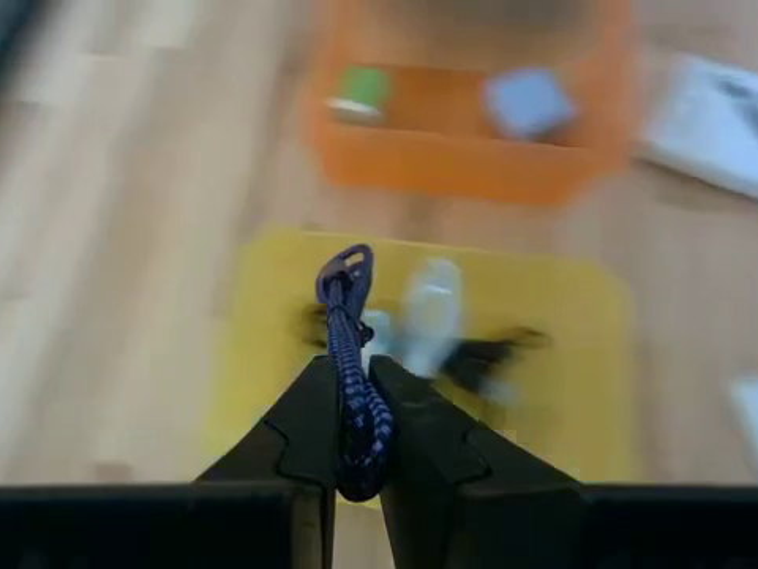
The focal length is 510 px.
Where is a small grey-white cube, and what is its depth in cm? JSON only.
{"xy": [531, 108], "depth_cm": 33.1}
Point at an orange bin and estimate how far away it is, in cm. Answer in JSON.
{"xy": [436, 150], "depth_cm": 29.7}
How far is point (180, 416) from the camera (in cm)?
30.4
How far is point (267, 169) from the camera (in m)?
0.366
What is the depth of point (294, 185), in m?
0.358
